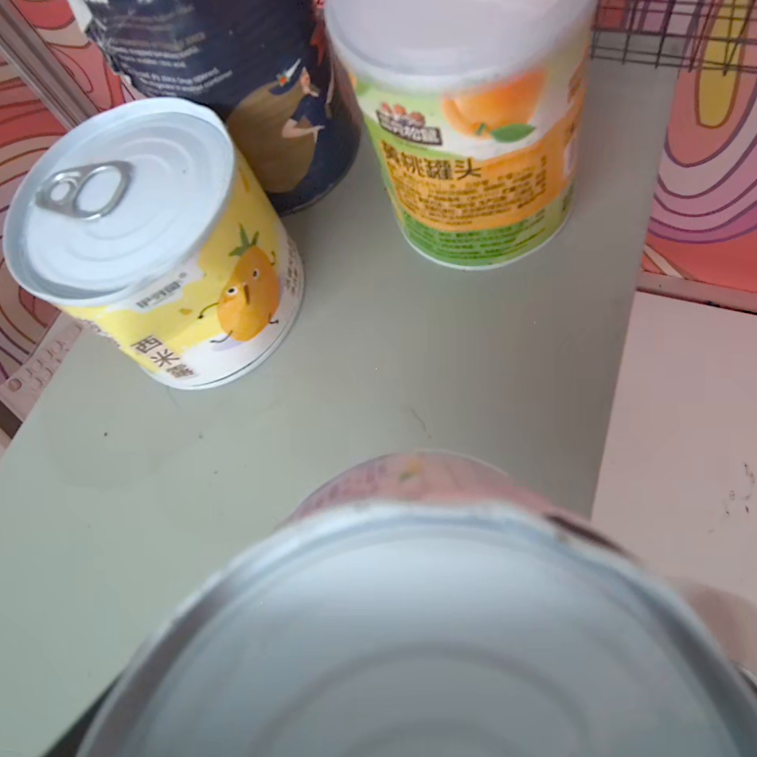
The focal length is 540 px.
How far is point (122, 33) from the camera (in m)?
0.162
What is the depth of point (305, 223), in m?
0.231
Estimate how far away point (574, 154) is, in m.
0.182
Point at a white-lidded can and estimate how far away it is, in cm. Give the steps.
Location: (145, 236)
Edge pixels: (102, 333), (232, 144)
Apparent size = √((232 − 102)² + (333 − 144)²) = 229 px
Physical size ≈ 6.6 cm
Distance = focal length × physical size / apparent size = 540 × 6.6 / 229 = 15.6 cm
